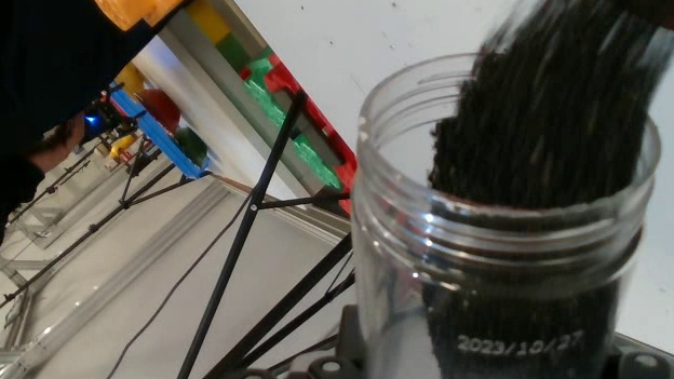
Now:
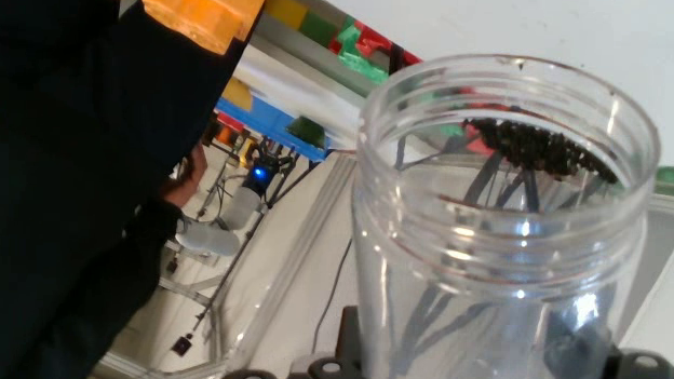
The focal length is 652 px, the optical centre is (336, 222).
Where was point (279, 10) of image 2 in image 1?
[203, 19]
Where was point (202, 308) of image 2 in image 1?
[15, 288]
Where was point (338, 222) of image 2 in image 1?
[192, 245]
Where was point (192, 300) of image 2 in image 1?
[7, 277]
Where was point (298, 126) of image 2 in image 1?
[183, 137]
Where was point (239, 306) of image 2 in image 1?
[57, 298]
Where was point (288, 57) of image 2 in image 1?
[195, 64]
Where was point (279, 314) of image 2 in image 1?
[97, 319]
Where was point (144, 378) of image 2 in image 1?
out of view
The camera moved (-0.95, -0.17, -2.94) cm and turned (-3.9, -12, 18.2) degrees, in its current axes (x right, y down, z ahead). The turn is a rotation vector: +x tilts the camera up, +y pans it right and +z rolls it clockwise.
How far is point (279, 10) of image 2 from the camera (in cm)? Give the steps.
Match in image 1: (203, 19)
Lens distortion: small
Corrected for the turn = (203, 19) rotated by (3.9, 12, -18.2) degrees = (275, 7)
Parallax in x = 275 - 279 = -4 px, too small to triangulate
Depth by eye ≈ 267.1 cm
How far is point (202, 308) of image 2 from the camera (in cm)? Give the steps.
Match in image 1: (15, 288)
Lens distortion: small
Corrected for the turn = (15, 288) rotated by (3.9, 12, -18.2) degrees = (197, 310)
Parallax in x = 197 - 202 = -5 px, too small to triangulate
Depth by eye ≈ 462.9 cm
